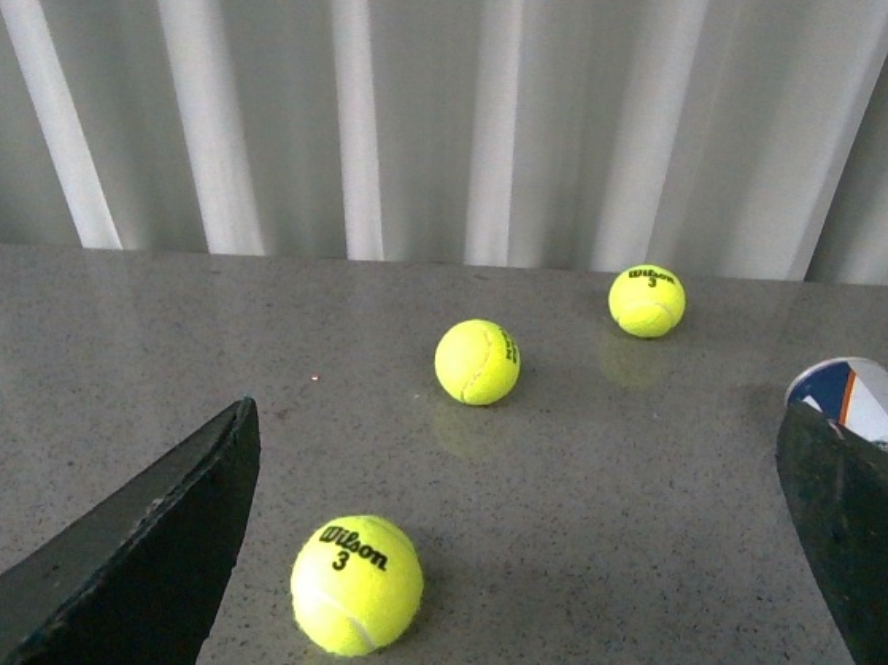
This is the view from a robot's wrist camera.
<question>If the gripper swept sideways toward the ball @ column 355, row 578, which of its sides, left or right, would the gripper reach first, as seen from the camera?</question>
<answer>Right</answer>
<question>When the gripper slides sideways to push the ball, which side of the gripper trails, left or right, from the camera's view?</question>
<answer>Right</answer>
